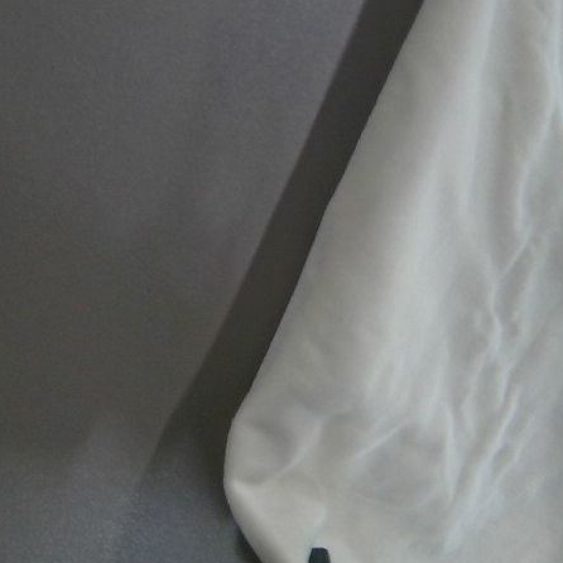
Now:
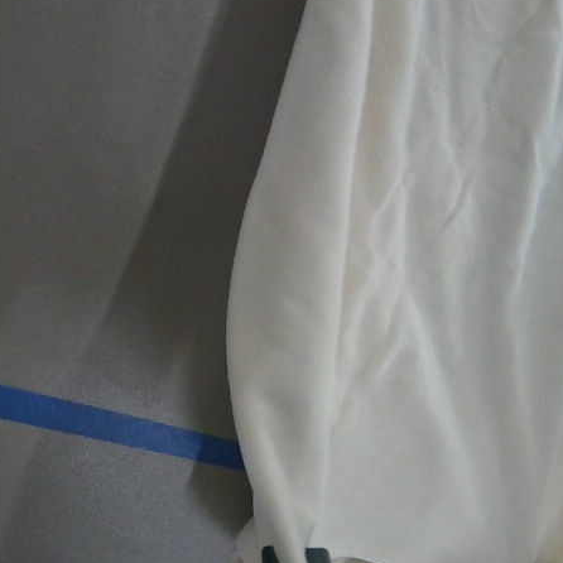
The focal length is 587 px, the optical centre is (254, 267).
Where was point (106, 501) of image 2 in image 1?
out of view
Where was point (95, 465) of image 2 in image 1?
out of view
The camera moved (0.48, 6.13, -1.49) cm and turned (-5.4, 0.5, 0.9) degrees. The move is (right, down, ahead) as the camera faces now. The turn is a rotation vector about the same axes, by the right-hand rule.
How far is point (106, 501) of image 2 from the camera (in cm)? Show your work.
In image 1: out of view, so can't triangulate
Estimated depth ≈ 18.7 cm
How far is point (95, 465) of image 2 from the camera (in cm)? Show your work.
In image 1: out of view, so can't triangulate
Estimated depth ≈ 18.3 cm
